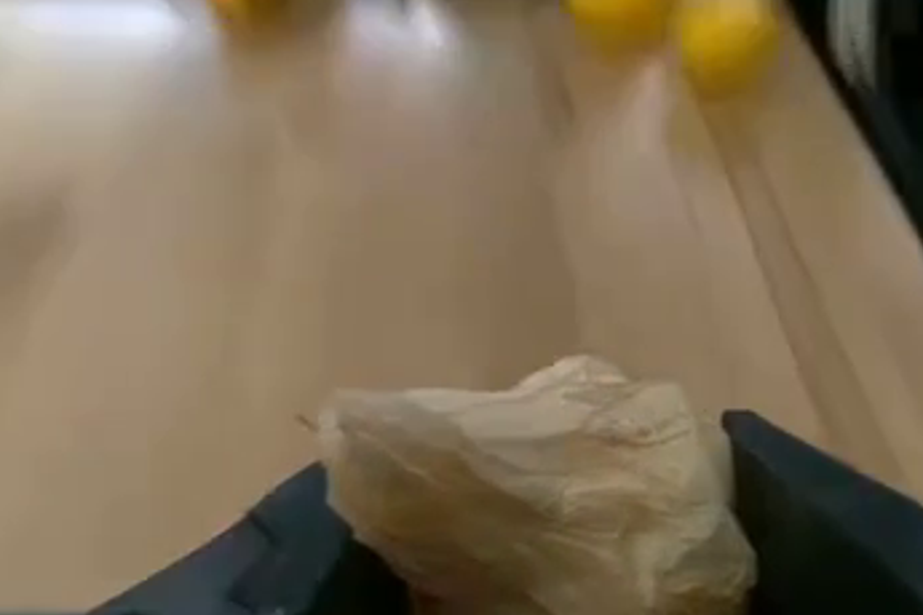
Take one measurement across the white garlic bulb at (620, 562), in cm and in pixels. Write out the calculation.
Real size ≈ 3.6 cm
Opposite edges: (410, 595), (751, 543)
Apparent size = √((751 − 410)² + (595 − 543)²) = 345 px
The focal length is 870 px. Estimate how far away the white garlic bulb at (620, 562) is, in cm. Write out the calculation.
Depth = focal length × real size / apparent size = 870 × 3.6 / 345 = 9.1 cm
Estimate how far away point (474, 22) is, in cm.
54.5
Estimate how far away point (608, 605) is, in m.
0.083
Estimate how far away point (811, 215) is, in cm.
44.8
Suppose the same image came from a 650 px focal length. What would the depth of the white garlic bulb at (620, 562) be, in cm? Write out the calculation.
Depth = focal length × real size / apparent size = 650 × 3.6 / 345 = 6.8 cm
